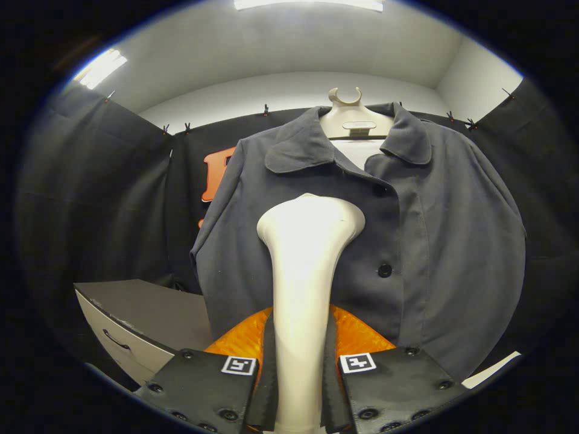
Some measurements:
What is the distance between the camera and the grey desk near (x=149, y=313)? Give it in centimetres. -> From the viewpoint of this photo, the grey desk near (x=149, y=313) is 31.4 cm away.
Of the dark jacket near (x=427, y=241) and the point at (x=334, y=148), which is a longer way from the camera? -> Of the dark jacket near (x=427, y=241) and the point at (x=334, y=148), the more distant from the viewpoint is the point at (x=334, y=148).
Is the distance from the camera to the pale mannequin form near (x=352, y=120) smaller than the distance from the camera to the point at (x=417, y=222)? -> No.
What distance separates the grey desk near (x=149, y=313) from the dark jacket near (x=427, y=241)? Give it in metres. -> In the real scene, the grey desk near (x=149, y=313) and the dark jacket near (x=427, y=241) are separated by 0.546 m, point to point.
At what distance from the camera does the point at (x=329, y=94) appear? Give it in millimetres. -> The camera sees the point at (x=329, y=94) at a depth of 305 mm.
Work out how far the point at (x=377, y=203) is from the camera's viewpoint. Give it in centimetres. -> The distance from the camera to the point at (x=377, y=203) is 20.4 cm.
